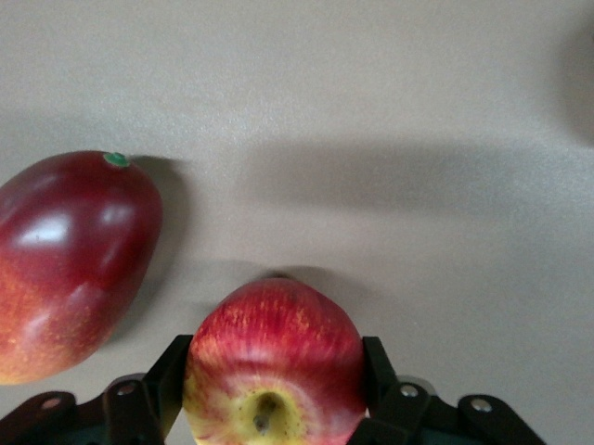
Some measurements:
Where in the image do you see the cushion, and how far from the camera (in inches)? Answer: I can't find the cushion in this picture.
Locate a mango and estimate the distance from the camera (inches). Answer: (70, 264), 5.1in
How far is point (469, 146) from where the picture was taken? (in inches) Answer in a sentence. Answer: The range from the camera to point (469, 146) is 6.4in.
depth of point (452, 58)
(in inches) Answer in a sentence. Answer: The depth of point (452, 58) is 6.2in.
